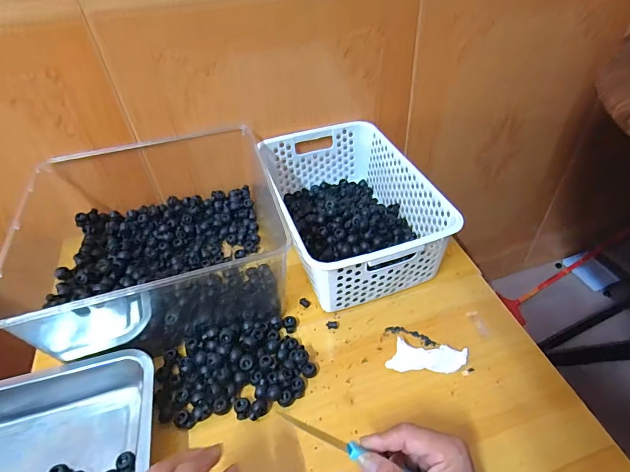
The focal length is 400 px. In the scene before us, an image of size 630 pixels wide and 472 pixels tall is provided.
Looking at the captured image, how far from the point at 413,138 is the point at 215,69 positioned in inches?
15.48

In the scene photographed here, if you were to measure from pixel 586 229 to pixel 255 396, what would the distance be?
1245 millimetres

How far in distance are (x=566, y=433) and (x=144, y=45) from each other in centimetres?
68.5

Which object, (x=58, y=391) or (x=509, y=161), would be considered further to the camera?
(x=509, y=161)

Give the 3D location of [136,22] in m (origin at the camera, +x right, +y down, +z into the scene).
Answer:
(-0.227, -0.274, 0.522)

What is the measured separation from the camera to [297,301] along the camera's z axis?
21.74 inches

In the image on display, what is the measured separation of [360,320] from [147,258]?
0.320 meters

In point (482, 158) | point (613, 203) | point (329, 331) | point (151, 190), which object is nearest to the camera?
point (329, 331)

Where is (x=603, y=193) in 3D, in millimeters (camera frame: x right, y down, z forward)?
(825, -121, 1082)

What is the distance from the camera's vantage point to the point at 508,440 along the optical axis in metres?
0.404

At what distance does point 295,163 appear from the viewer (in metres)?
0.689

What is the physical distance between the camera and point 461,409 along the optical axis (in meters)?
0.432

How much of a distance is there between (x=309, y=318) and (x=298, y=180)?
0.277 metres

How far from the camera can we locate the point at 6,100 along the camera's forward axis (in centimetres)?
54.2

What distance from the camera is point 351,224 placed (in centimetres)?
57.6

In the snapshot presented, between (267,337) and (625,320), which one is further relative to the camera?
(625,320)

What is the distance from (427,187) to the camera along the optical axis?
1.797ft

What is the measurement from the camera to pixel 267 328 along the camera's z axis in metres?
0.507

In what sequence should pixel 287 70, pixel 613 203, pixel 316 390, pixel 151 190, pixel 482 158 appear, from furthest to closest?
pixel 613 203 > pixel 482 158 > pixel 151 190 > pixel 287 70 > pixel 316 390

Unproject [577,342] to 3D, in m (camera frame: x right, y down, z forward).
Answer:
(0.894, 0.363, 1.293)

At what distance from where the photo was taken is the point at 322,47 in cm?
60.1

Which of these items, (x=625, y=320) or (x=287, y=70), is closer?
(x=287, y=70)

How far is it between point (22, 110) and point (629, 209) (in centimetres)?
131.7
